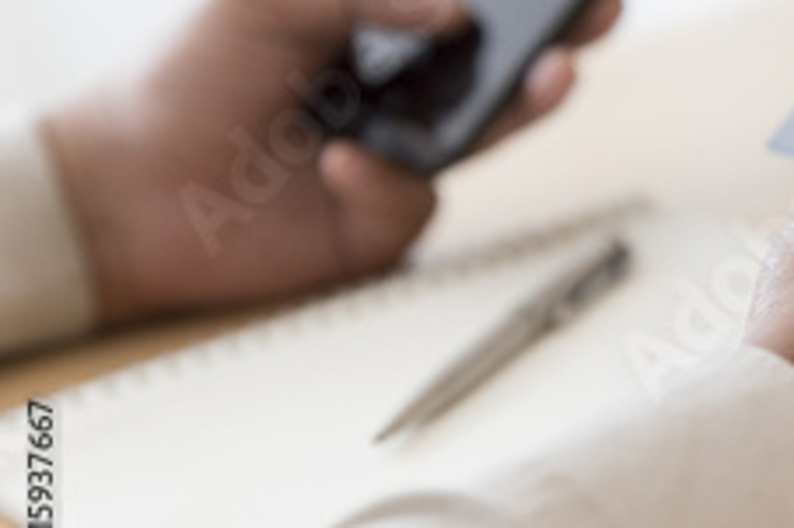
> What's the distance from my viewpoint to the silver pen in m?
About 0.960 metres.
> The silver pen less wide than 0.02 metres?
Yes.
